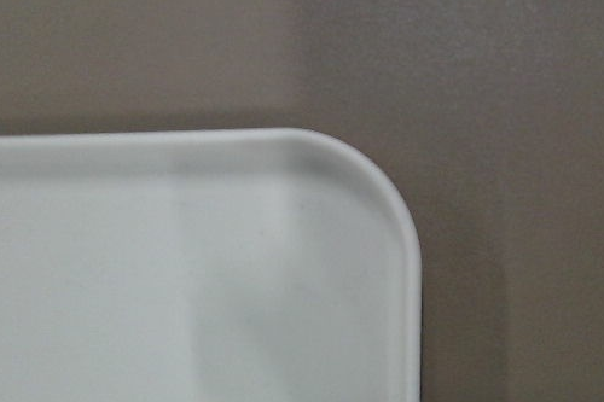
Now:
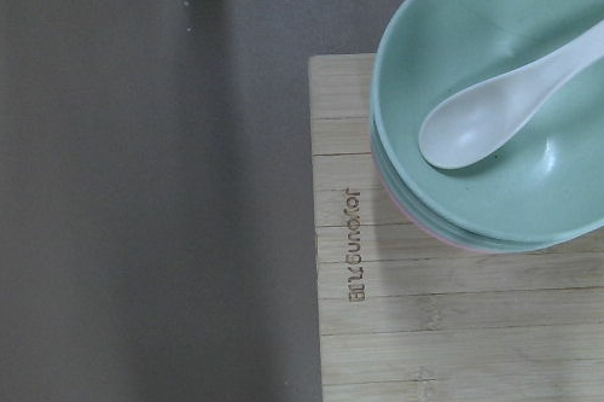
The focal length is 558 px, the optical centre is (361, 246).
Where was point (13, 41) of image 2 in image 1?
out of view
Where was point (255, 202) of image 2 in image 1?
out of view
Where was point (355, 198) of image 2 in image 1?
out of view
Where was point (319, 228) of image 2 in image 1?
out of view
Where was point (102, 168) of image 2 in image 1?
out of view
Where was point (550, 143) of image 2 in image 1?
out of view
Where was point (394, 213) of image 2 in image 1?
out of view
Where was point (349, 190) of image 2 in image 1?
out of view
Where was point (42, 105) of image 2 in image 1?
out of view
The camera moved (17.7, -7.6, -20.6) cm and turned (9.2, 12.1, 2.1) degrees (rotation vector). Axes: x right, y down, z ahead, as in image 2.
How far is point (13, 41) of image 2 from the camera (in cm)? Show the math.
Match in image 1: out of view, so can't triangulate
Depth ~ 35.7 cm
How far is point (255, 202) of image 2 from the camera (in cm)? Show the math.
Match in image 1: out of view, so can't triangulate
Depth ~ 35.7 cm
